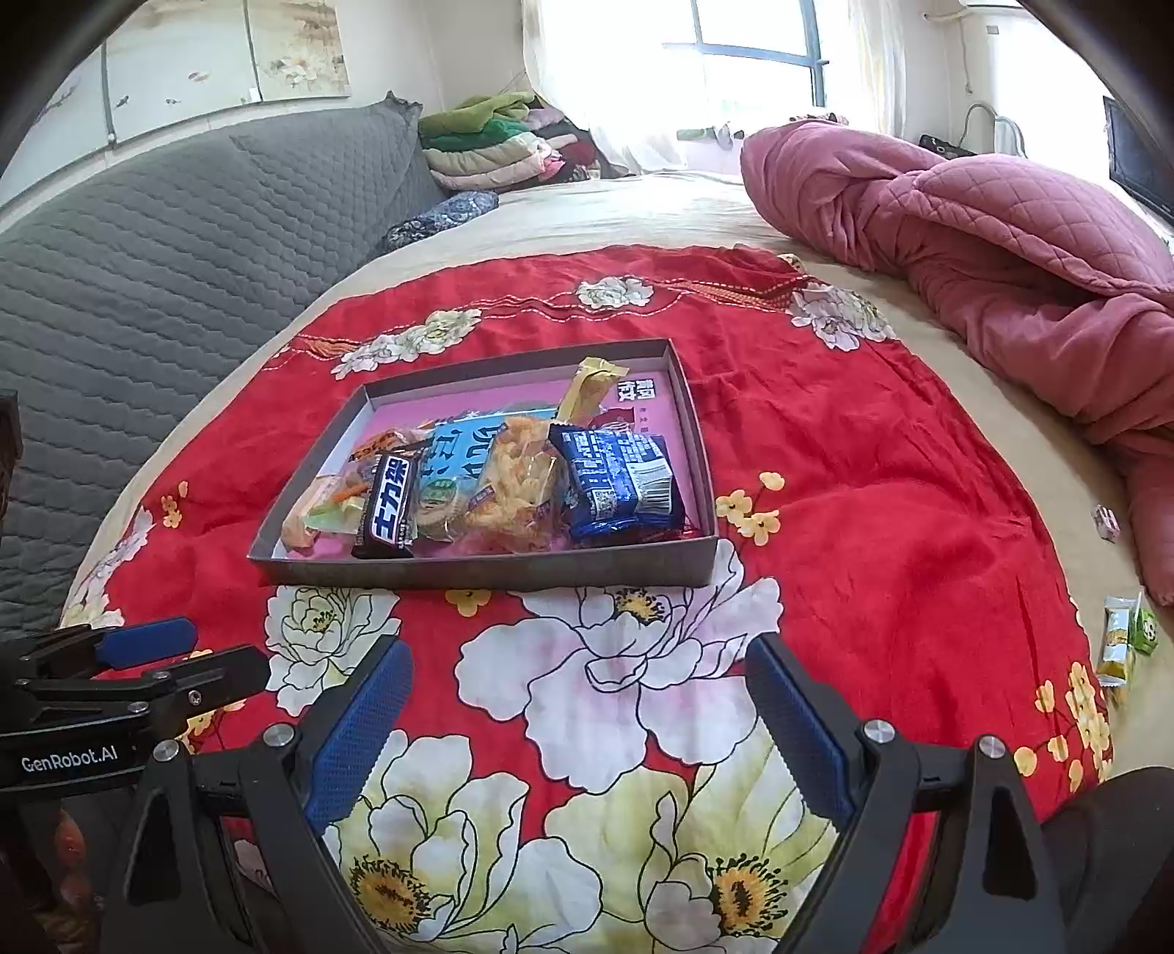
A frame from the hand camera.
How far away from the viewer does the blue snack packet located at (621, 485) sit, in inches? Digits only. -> 8.7
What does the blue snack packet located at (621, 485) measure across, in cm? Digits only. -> 5.4
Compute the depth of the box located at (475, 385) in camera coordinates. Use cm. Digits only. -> 40.1
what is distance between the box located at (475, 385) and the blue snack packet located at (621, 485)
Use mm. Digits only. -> 240
